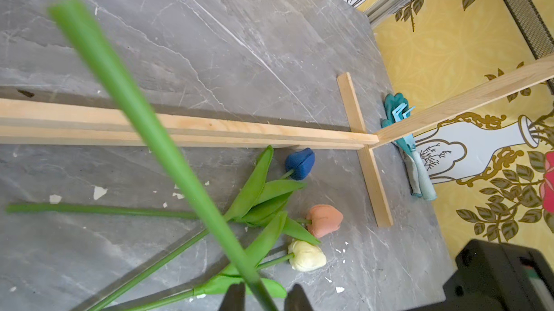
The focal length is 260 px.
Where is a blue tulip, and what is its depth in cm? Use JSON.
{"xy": [299, 162], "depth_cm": 32.8}
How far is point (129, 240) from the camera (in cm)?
21.6
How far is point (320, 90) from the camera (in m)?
0.47
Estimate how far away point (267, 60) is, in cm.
40.2
